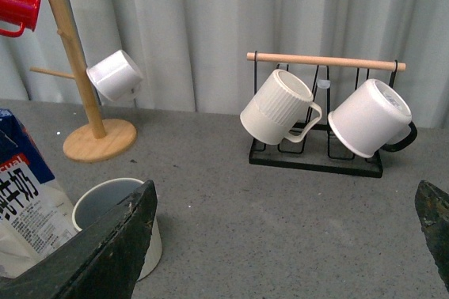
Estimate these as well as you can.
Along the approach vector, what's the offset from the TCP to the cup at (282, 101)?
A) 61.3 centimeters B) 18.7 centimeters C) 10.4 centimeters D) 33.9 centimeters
D)
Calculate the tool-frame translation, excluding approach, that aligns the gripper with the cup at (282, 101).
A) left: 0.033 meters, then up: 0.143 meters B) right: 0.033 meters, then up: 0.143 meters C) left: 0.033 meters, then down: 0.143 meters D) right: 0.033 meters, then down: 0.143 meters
D)
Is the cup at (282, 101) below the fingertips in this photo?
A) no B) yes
A)
